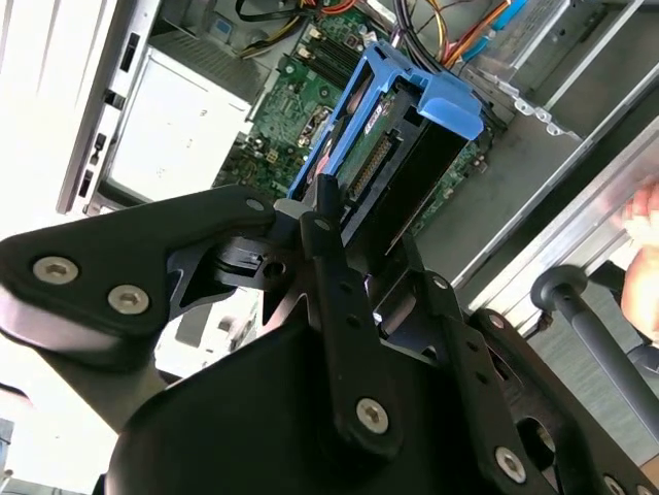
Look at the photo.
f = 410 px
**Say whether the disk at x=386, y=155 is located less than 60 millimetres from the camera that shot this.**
No

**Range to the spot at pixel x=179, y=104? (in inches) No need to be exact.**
From where the picture was taken, the spot at pixel x=179, y=104 is about 12 inches away.

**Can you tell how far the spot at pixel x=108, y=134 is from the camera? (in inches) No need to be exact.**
Measured from the camera, the spot at pixel x=108, y=134 is 12 inches away.

